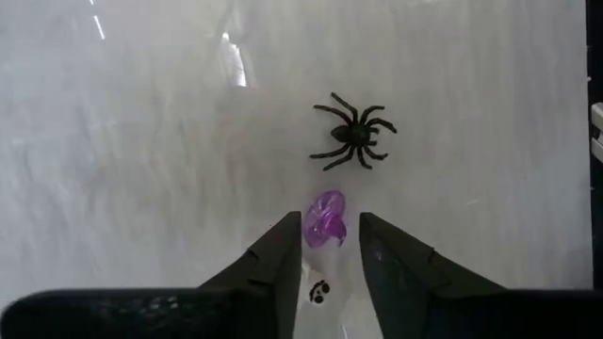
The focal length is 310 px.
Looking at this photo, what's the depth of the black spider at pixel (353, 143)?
4.7 inches
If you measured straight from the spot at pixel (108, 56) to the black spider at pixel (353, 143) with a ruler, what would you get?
3.4 inches
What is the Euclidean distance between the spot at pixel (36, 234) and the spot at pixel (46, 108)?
1.6 inches
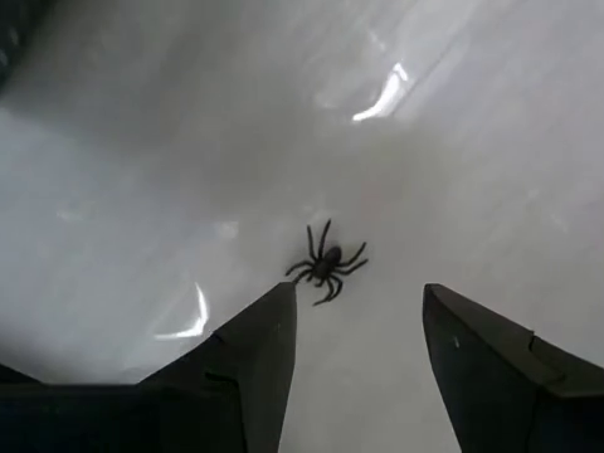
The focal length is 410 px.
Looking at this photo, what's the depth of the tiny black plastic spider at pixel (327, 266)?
6.4 inches
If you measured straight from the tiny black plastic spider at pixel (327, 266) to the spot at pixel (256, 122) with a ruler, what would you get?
2.4 inches
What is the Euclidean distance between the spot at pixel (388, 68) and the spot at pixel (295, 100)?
1.4 inches
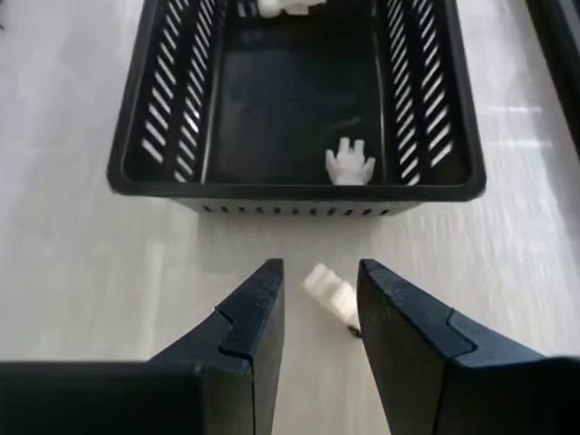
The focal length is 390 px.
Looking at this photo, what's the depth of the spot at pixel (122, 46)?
8.1 inches
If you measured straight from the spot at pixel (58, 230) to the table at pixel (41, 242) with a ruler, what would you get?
0.3 inches
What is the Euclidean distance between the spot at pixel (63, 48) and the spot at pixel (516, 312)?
9.8 inches
